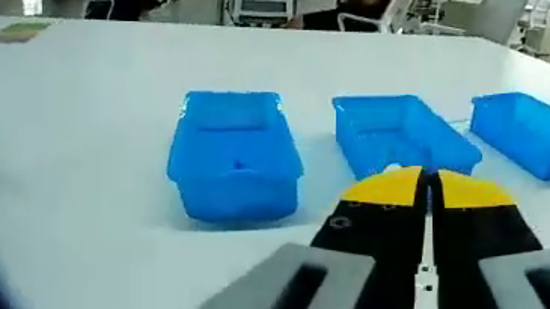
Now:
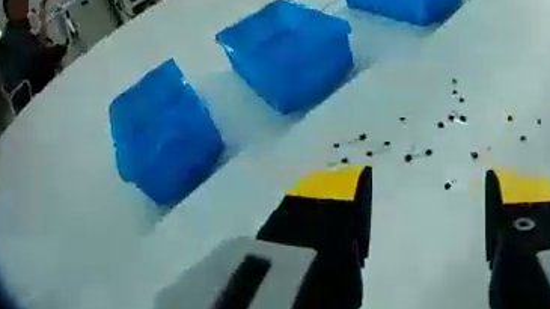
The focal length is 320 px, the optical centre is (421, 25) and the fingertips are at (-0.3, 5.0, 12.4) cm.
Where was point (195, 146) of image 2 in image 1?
[266, 194]
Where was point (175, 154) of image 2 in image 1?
[240, 186]
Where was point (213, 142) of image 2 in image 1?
[288, 200]
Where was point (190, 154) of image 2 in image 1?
[256, 196]
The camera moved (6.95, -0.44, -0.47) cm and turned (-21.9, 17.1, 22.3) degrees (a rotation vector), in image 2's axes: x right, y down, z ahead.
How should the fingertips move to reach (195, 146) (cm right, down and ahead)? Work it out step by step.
In image 1: (266, 194)
Lens distortion: too large to triangulate
Depth: about 23.6 cm
Right of the camera: about -21.9 cm
Down from the camera: about 11.7 cm
From the fingertips = (right, down, depth) - fingertips = (-21.9, 11.7, 23.6) - (-0.3, 5.0, 12.4) = (-21.6, 6.7, 11.2) cm
Would closing now pinch that exact spot? no
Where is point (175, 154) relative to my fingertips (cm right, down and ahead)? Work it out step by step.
In image 1: (240, 186)
Lens distortion: too large to triangulate
Depth: about 21.7 cm
Right of the camera: about -23.3 cm
Down from the camera: about 12.2 cm
From the fingertips = (right, down, depth) - fingertips = (-23.3, 12.2, 21.7) - (-0.3, 5.0, 12.4) = (-23.0, 7.2, 9.3) cm
Would closing now pinch that exact spot? no
